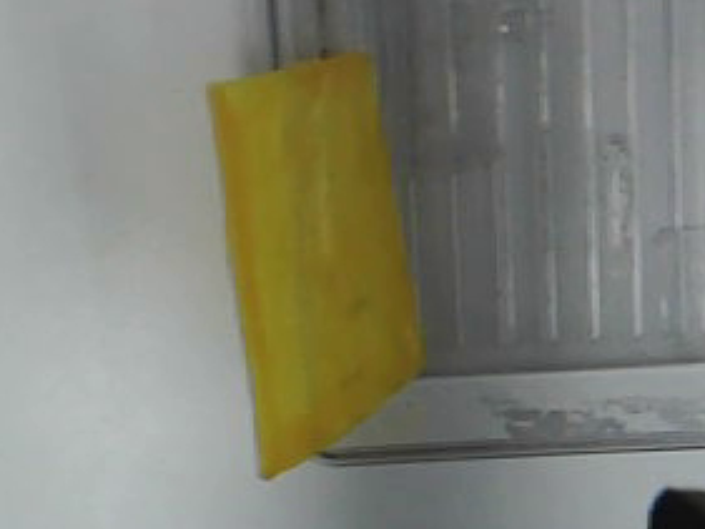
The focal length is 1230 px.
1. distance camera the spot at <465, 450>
The depth is 34.4 cm.
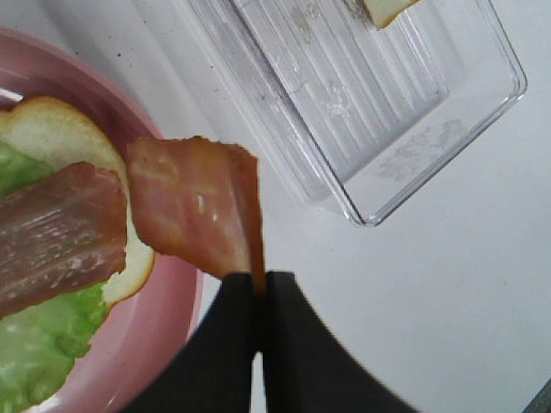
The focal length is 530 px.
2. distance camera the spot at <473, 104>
The depth is 31.3 cm.
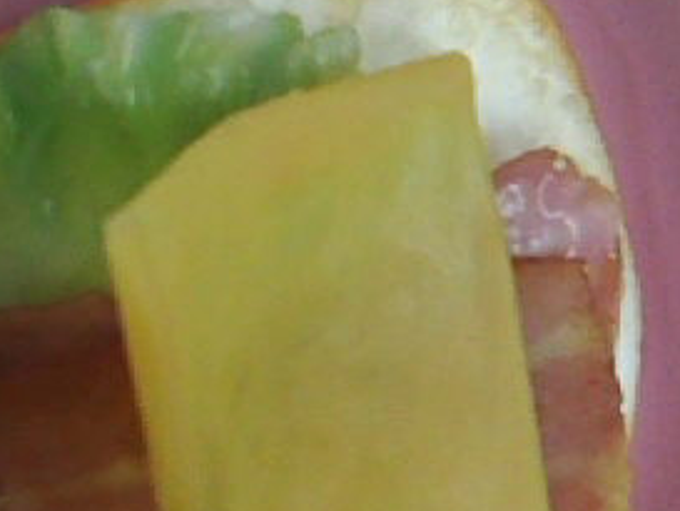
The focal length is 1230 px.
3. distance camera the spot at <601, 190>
The depth is 17.5 cm.
